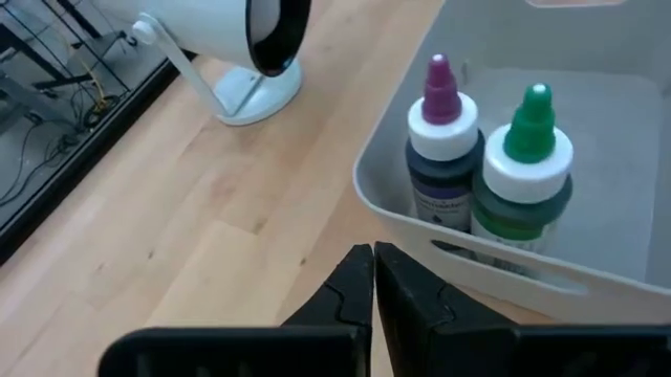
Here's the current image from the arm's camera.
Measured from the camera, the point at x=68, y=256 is 308 millimetres away.
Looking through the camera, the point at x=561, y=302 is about 141 millimetres away.
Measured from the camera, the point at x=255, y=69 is 261 millimetres away.
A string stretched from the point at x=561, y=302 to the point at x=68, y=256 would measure 379 millimetres.
